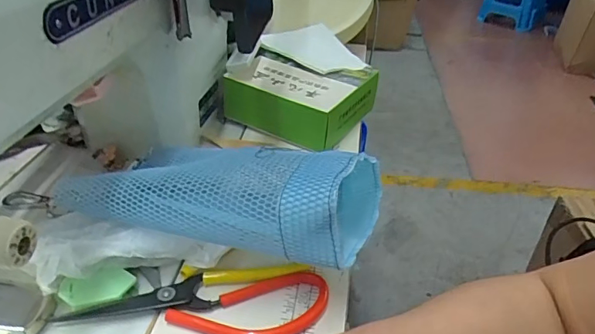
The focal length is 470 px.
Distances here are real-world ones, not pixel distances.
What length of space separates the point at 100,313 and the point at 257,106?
0.814 ft

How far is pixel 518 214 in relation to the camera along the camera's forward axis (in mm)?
1451

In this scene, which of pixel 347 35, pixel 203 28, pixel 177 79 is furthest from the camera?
pixel 347 35

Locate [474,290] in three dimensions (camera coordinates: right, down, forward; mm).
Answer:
(120, 84, 319)

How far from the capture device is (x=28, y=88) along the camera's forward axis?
250mm

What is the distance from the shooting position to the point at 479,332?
0.29m

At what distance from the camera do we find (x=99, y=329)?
290 millimetres

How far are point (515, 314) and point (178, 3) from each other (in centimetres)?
31.8

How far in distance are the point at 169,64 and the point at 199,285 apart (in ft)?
0.60

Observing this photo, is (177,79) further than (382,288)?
No

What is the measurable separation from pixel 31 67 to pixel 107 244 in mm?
120

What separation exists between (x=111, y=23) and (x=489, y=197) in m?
1.44

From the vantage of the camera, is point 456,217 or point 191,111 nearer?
point 191,111

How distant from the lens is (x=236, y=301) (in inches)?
12.38

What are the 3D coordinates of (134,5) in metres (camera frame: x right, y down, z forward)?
(-0.107, -0.106, 0.307)

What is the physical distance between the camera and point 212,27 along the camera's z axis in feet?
1.53

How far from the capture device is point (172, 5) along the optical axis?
35.2 cm

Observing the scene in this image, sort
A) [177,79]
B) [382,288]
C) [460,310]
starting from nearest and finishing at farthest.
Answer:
[460,310]
[177,79]
[382,288]

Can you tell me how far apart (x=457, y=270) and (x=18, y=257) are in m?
1.26

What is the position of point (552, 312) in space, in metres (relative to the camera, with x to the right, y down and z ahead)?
(0.173, 0.098, 0.319)

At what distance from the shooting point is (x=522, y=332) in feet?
1.01

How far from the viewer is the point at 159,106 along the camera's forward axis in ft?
1.34

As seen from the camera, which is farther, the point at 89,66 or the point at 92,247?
the point at 92,247
